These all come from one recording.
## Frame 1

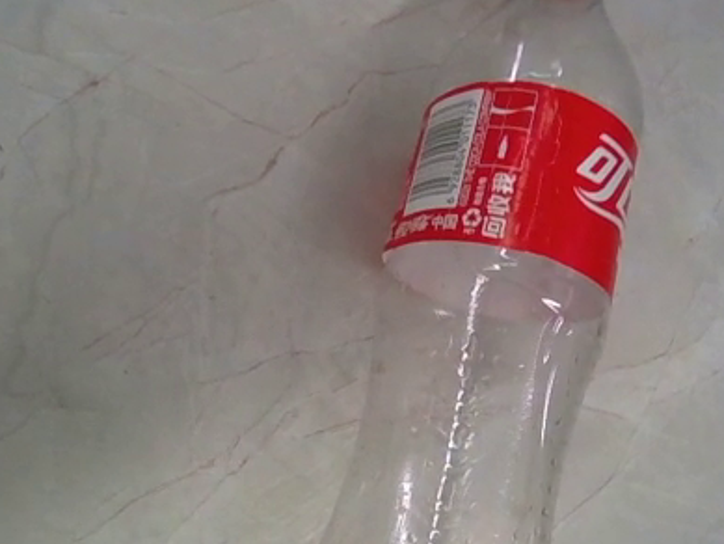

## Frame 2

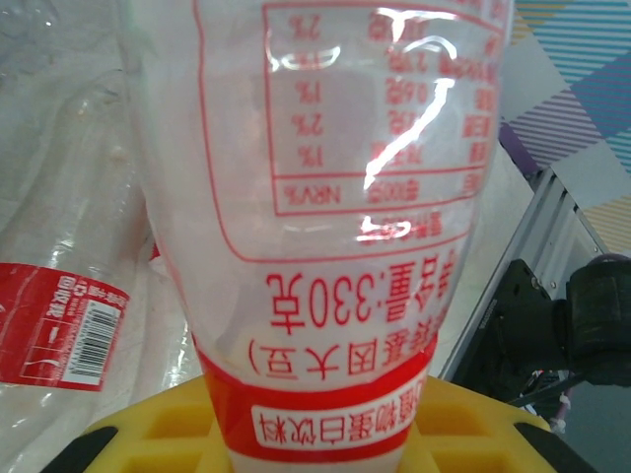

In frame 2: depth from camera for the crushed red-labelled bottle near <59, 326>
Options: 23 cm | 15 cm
15 cm
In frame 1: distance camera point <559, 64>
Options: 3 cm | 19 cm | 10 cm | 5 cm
19 cm
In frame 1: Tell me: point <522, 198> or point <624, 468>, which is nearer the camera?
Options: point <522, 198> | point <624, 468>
point <522, 198>
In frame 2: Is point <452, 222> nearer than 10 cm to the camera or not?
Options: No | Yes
Yes
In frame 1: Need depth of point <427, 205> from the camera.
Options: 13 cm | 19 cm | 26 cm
19 cm
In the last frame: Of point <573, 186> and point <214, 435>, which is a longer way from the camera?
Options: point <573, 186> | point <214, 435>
point <573, 186>
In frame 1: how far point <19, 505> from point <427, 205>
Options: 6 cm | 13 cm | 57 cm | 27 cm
13 cm
